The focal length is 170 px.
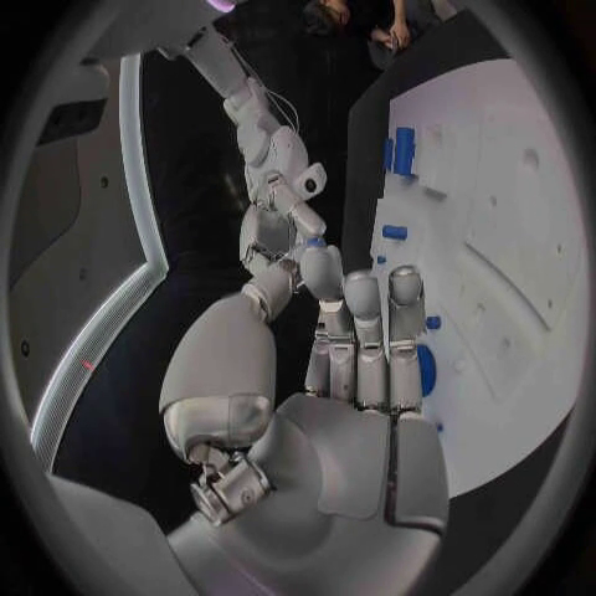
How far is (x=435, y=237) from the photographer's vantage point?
164mm

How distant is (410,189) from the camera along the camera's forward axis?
20.6 centimetres

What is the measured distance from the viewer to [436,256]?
6.42 inches

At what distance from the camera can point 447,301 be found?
5.69 inches

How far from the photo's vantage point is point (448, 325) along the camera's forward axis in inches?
5.76

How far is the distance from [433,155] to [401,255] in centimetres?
13.1

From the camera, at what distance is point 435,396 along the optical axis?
0.159 meters

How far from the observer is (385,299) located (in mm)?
301

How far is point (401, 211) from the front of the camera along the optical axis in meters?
0.223

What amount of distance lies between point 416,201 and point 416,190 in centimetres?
1.4

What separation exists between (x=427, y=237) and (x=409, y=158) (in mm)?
94

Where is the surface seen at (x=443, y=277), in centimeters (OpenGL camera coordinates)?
(16.4, 2.0, -15.1)

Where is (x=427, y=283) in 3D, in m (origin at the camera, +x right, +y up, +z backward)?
(0.166, 0.016, -0.183)

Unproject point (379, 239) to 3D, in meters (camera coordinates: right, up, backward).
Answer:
(0.157, 0.096, -0.307)

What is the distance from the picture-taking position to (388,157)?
0.234 meters
